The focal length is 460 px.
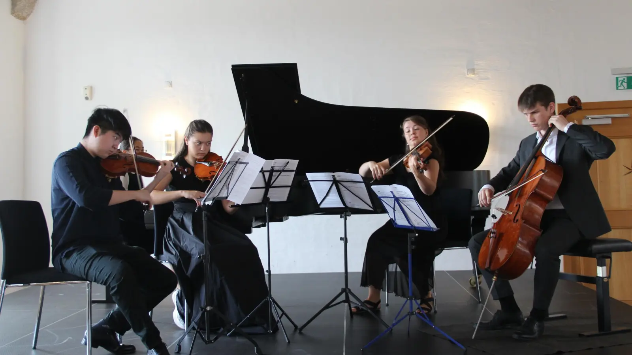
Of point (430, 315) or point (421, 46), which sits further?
point (421, 46)

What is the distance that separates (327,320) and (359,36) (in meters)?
3.27

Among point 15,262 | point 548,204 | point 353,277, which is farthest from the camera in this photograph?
point 353,277

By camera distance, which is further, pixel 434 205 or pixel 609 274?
pixel 434 205

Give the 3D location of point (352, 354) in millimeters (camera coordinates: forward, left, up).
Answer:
(2096, -166, -810)

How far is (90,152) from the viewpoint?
2.19 m

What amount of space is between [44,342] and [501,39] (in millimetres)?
4781

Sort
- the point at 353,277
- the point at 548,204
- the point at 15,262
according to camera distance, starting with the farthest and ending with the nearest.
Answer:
the point at 353,277
the point at 548,204
the point at 15,262

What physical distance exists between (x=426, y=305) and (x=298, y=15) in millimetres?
3455

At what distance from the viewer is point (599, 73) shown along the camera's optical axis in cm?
466

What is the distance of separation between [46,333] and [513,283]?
3.53 metres

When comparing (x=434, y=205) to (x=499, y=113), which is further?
(x=499, y=113)

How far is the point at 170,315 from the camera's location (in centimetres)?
305

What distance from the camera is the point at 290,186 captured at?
243cm

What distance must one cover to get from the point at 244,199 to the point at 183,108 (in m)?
3.19

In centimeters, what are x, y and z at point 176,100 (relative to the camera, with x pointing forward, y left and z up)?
(504, 154, 85)

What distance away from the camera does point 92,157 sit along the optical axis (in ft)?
7.16

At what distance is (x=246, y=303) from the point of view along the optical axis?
7.99 ft

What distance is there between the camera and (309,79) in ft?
16.4

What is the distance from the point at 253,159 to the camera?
2.04 m

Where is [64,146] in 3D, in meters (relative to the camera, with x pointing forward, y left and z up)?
(5.05, 2.77, 0.34)

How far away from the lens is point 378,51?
16.2ft

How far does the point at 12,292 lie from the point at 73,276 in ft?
8.53
